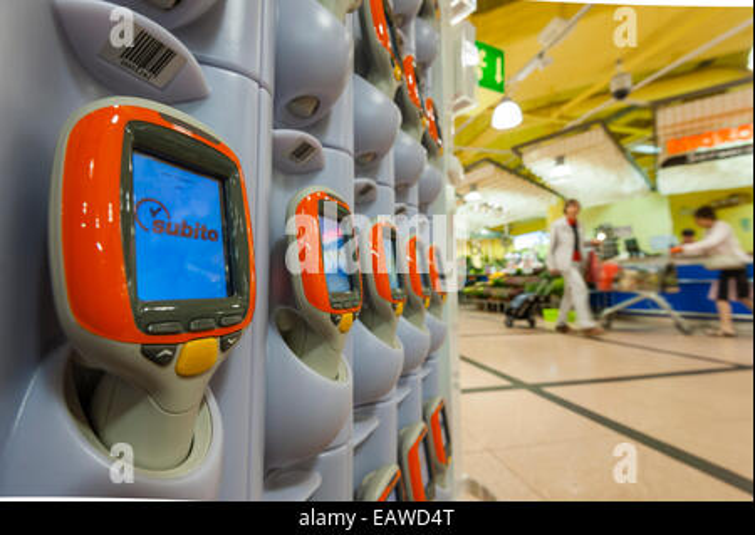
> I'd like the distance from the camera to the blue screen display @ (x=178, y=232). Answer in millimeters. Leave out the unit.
213
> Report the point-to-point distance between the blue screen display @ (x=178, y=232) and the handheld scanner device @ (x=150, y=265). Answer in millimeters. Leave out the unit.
24
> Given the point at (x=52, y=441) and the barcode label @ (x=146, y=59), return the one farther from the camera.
barcode label @ (x=146, y=59)
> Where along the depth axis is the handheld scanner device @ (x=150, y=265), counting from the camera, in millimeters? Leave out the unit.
194
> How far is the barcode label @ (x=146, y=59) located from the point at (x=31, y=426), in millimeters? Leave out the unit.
174
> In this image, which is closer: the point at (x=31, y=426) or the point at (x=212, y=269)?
point at (x=31, y=426)
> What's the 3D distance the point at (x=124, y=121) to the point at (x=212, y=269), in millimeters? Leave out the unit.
75
